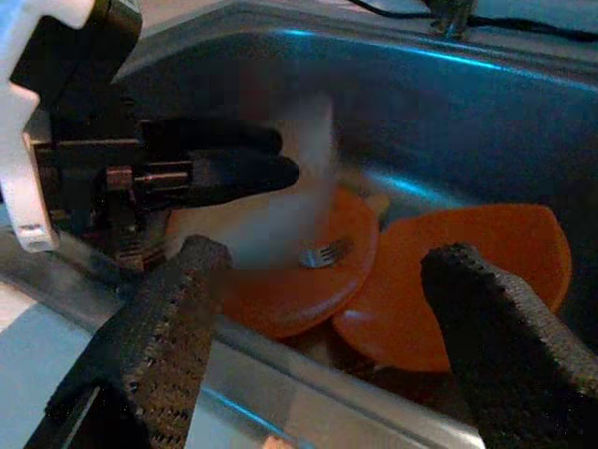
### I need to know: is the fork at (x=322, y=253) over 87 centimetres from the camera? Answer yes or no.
No

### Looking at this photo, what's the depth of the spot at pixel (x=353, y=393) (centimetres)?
About 12.5 centimetres from the camera.

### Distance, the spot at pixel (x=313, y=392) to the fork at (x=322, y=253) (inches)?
About 10.1 inches apart.

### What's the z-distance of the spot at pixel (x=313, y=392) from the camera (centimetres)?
It's 12.6 centimetres away.

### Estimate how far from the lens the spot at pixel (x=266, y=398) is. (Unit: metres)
About 0.125 metres from the camera.

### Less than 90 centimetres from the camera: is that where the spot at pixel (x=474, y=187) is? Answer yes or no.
Yes

